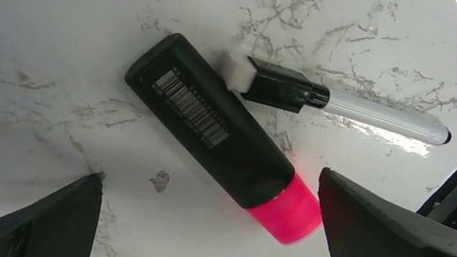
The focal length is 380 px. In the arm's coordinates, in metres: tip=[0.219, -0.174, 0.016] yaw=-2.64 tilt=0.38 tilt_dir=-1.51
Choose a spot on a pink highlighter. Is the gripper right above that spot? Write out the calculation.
Pink highlighter: pixel (221, 136)
Going straight down, the gripper lands at: (207, 179)
Gap right in the image ~ 0.004 m
Gap up in the image ~ 0.022 m
Image right, in the arm's axes = (cos(yaw), sin(yaw)) = (cos(-2.64), sin(-2.64)) = (-0.877, -0.481)
Image up, in the arm's axes = (-sin(yaw), cos(yaw)) = (0.481, -0.877)
Move = gap right * image right + gap up * image up = 0.004 * (-0.877, -0.481) + 0.022 * (0.481, -0.877) = (0.007, -0.021) m
Goal = tip + move = (0.219, -0.174) + (0.007, -0.021) = (0.226, -0.195) m
Distance to move = sqrt(0.007**2 + (-0.021)**2) = 0.022 m
Lined up (within 0.02 m)? 0.022 >= 0.02, so no
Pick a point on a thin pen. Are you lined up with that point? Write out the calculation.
Thin pen: pixel (353, 107)
Going straight down, the gripper lands at: (207, 179)
Gap right in the image ~ 0.059 m
Gap up in the image ~ 0.024 m
Image right, in the arm's axes = (cos(yaw), sin(yaw)) = (cos(-2.64), sin(-2.64)) = (-0.877, -0.481)
Image up, in the arm's axes = (-sin(yaw), cos(yaw)) = (0.481, -0.877)
Move = gap right * image right + gap up * image up = 0.059 * (-0.877, -0.481) + 0.024 * (0.481, -0.877) = (-0.040, -0.049) m
Goal = tip + move = (0.219, -0.174) + (-0.040, -0.049) = (0.179, -0.223) m
Distance to move = sqrt((-0.040)**2 + (-0.049)**2) = 0.063 m
Lined up (within 0.02 m)? 0.063 >= 0.02, so no
